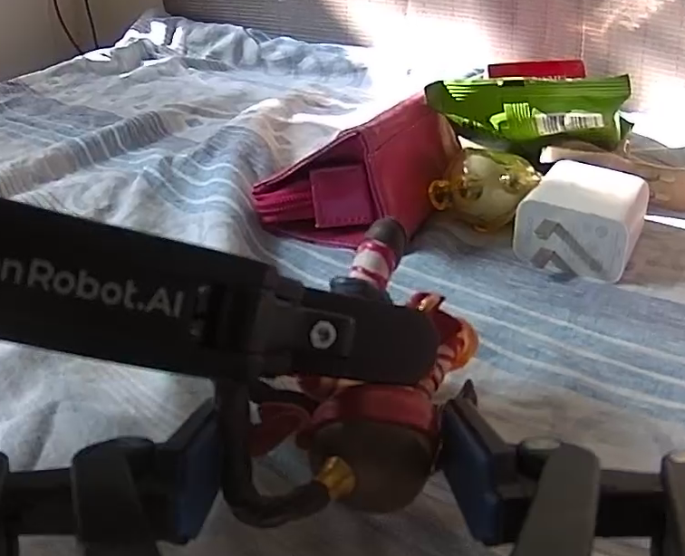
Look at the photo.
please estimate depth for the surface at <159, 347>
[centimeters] 8.7cm.
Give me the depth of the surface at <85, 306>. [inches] 3.2in.
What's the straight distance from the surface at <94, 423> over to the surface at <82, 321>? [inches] 5.0in.
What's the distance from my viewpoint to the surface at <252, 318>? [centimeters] 9.2cm.
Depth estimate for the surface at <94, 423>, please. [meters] 0.194m.
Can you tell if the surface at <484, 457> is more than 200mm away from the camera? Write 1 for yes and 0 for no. 0
